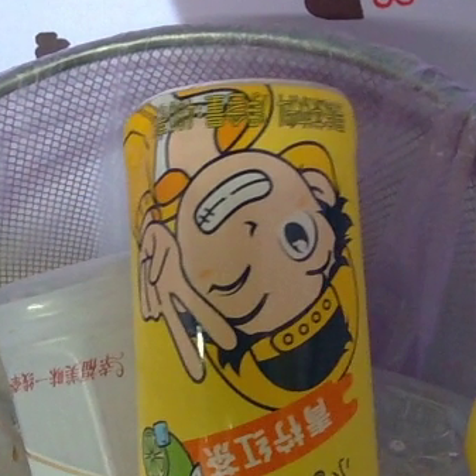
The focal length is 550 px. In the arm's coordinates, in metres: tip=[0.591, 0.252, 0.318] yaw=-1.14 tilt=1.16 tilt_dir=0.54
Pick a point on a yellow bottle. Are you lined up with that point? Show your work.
Yellow bottle: at (259, 439)
Where the gripper would land if it went straight down: (257, 471)
Gap right in the image ~ 0.001 m
Gap up in the image ~ 0.005 m
Image right, in the arm's axes = (cos(yaw), sin(yaw)) = (cos(-1.14), sin(-1.14)) = (0.418, -0.909)
Image up, in the arm's axes = (-sin(yaw), cos(yaw)) = (0.909, 0.418)
Move = gap right * image right + gap up * image up = 0.001 * (0.418, -0.909) + 0.005 * (0.909, 0.418) = (0.005, 0.001) m
Goal = tip + move = (0.591, 0.252) + (0.005, 0.001) = (0.596, 0.253) m
Length of the move = sqrt(0.005**2 + 0.001**2) = 0.005 m
Lined up (within 0.02 m)? 0.005 < 0.02, so yes
